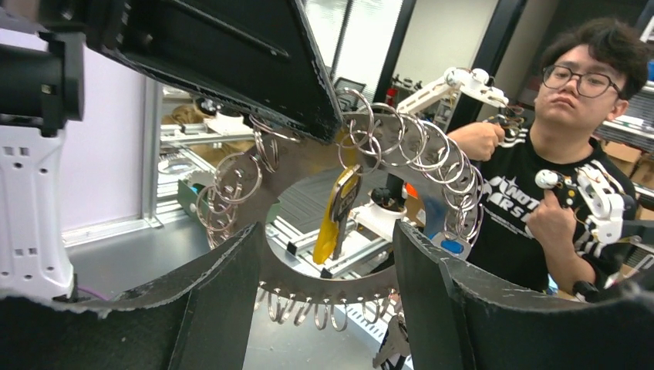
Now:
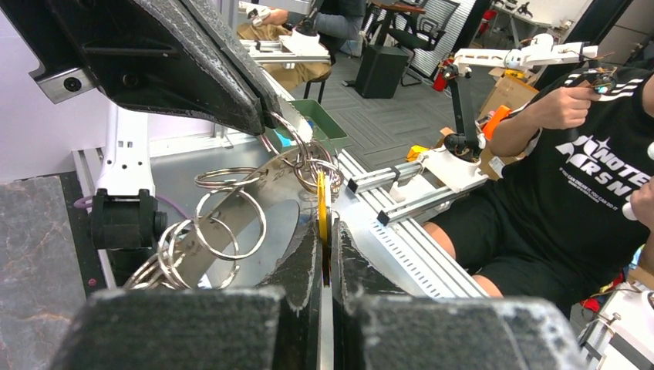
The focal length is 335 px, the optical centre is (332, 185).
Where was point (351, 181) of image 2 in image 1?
[289, 244]
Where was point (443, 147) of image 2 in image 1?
[371, 202]
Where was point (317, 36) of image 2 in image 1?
[241, 117]
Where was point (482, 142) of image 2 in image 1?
[404, 193]
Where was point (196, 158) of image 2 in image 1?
[121, 242]
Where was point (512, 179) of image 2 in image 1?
hidden
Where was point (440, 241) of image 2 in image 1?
hidden
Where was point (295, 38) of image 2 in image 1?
[219, 119]
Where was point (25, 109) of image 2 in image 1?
out of view
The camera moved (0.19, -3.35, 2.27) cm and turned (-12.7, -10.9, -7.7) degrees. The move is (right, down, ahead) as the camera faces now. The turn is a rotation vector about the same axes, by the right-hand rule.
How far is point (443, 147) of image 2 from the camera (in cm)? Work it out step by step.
Same point in image 1: (371, 202)
Lens distortion: small
Corrected for the turn = (371, 202) rotated by (12.7, 10.9, 7.7) degrees = (441, 136)
Shift in y = 136 − 147 = -11 px
Pixels from centre = 136 − 185 = -49 px
Depth = (focal length × move down − pixels from centre × move ahead) / shift = (335 × (-3.35) − (-49) × 2.27) / (-11) = (-1122.25 − (-111.23)) / (-11) = -1011.02 / (-11) = 91.9 cm
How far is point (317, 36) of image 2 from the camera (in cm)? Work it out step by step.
Same point in image 1: (241, 117)
Lens distortion: small
Corrected for the turn = (241, 117) rotated by (12.7, 10.9, 7.7) degrees = (318, 30)
Shift in y = 30 − 36 = -6 px, too small to triangulate
Depth ≈ 137.2 cm
